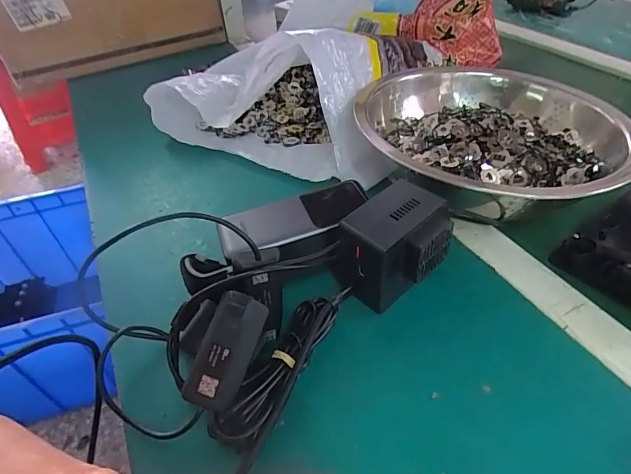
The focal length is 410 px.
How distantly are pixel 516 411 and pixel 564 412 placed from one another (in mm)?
28

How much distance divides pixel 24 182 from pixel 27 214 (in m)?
1.022

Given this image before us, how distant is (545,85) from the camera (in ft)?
1.492

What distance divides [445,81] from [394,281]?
0.933 ft

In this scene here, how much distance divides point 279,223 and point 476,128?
0.207 m

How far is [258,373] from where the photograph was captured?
0.910ft

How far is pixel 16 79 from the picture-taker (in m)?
0.707

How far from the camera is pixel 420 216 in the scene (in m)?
0.294

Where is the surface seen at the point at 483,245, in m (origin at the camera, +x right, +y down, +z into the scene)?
(0.152, 0.007, 0.371)

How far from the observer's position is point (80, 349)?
0.901 meters

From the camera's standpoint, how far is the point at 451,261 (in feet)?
1.171

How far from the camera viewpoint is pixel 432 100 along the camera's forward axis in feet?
1.567

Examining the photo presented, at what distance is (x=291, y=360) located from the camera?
0.277m

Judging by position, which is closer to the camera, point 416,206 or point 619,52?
point 416,206

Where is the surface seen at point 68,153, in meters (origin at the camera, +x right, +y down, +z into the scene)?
(-1.270, -0.431, 2.145)

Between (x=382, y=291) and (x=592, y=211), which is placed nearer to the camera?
(x=382, y=291)

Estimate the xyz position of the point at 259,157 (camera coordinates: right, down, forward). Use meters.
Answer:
(-0.067, -0.095, 0.494)

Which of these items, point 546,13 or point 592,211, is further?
point 546,13

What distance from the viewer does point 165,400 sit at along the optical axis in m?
0.316

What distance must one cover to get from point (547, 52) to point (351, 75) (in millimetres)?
519

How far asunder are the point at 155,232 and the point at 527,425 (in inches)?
13.71

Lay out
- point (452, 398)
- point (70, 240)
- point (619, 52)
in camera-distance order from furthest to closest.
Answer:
point (70, 240) → point (619, 52) → point (452, 398)

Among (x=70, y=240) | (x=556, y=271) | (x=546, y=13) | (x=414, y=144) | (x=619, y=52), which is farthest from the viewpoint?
(x=70, y=240)
